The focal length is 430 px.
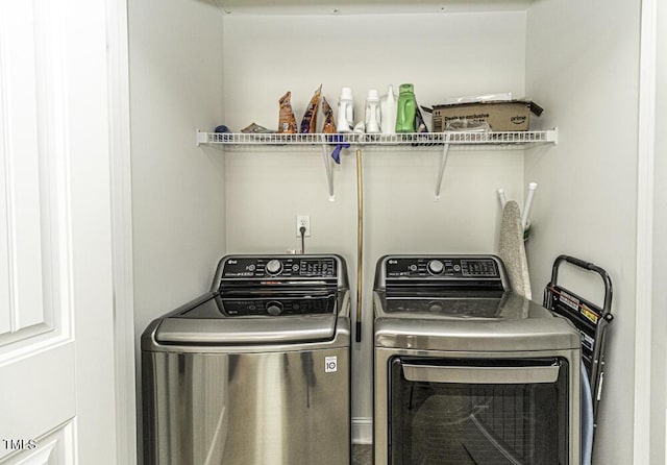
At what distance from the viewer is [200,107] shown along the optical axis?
69.5 inches

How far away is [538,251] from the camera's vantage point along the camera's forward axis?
6.23 feet

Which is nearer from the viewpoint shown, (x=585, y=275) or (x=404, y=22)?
(x=585, y=275)

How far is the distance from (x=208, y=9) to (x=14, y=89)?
52.3 inches

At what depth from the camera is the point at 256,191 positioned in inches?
81.8

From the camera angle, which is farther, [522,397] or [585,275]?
[585,275]

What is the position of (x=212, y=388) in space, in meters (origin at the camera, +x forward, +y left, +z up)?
(1.25, 0.35, -0.45)

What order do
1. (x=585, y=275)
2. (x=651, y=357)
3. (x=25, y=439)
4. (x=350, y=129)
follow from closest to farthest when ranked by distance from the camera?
(x=25, y=439) → (x=651, y=357) → (x=585, y=275) → (x=350, y=129)

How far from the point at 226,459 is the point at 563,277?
1.35 metres

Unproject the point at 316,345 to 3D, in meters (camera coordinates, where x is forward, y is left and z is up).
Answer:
(1.27, 0.05, -0.33)

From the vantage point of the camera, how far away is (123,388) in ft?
3.81

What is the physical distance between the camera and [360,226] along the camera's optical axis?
1.96 m

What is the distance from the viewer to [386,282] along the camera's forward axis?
179cm

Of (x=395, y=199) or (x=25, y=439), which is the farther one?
(x=395, y=199)

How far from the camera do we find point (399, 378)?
1.26 meters

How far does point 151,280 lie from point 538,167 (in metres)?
1.61

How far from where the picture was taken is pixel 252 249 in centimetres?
209

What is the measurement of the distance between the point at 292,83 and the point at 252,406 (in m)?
1.45

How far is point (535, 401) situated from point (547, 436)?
0.11 metres

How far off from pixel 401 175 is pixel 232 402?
1.27 m

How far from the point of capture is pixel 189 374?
1256 millimetres

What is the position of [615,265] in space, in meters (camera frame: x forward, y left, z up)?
(1.33, -0.87, -0.10)

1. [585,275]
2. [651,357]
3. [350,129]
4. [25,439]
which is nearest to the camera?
[25,439]
